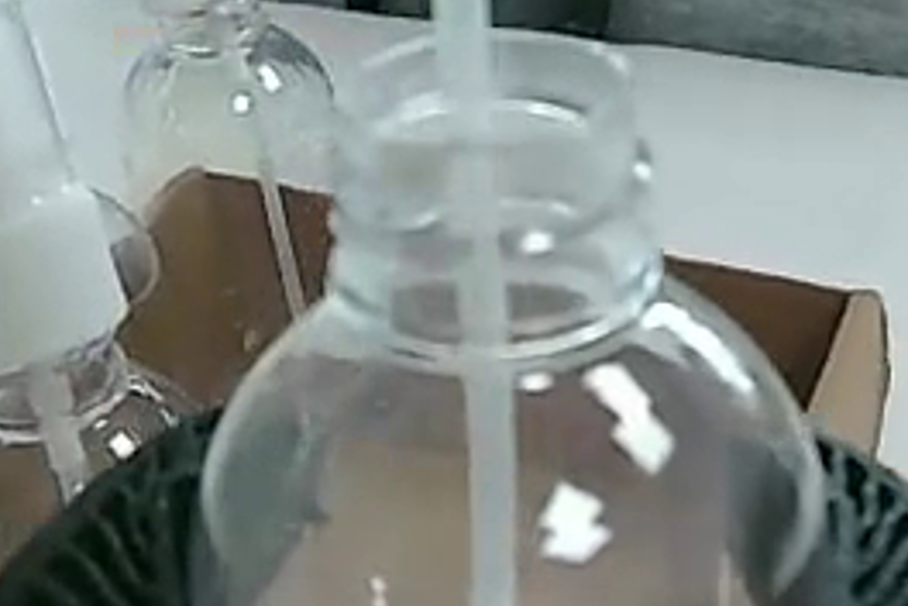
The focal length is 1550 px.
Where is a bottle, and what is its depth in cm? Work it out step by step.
Position in the image: (662, 528)
Edge pixels: (197, 525), (820, 525)
Apparent size = 820 - 197 = 623 px
Real size ≈ 4.4 cm
Depth = focal length * real size / apparent size = 1550 * 4.4 / 623 = 10.9 cm
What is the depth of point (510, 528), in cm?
10.1
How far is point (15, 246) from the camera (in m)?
0.19
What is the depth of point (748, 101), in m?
0.45
